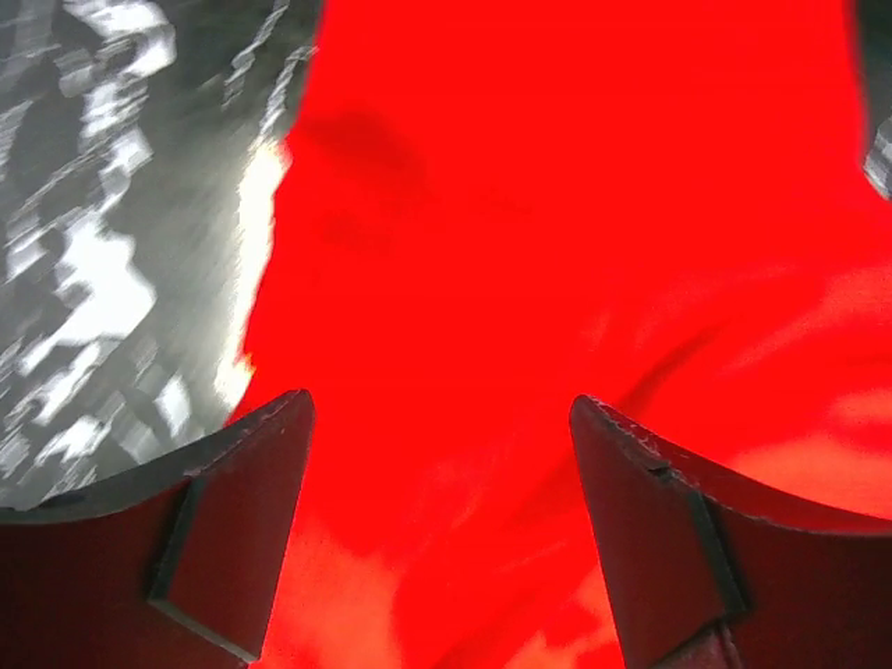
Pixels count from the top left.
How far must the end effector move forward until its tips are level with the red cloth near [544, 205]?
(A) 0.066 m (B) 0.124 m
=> A
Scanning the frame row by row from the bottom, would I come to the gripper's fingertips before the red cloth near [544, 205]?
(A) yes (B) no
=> A
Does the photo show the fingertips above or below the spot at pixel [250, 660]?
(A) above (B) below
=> A
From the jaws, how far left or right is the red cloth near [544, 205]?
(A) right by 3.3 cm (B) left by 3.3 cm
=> A
